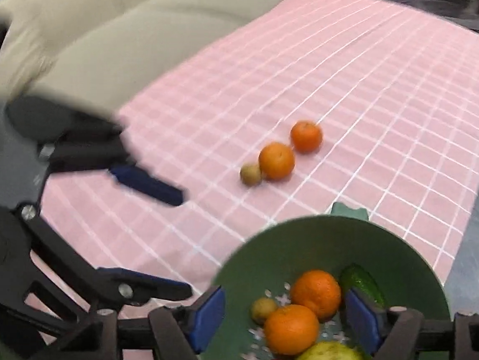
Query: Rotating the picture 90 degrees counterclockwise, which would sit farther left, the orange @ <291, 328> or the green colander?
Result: the green colander
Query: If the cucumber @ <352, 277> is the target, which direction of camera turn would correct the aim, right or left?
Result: right
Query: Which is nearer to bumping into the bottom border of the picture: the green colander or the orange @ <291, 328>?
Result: the orange
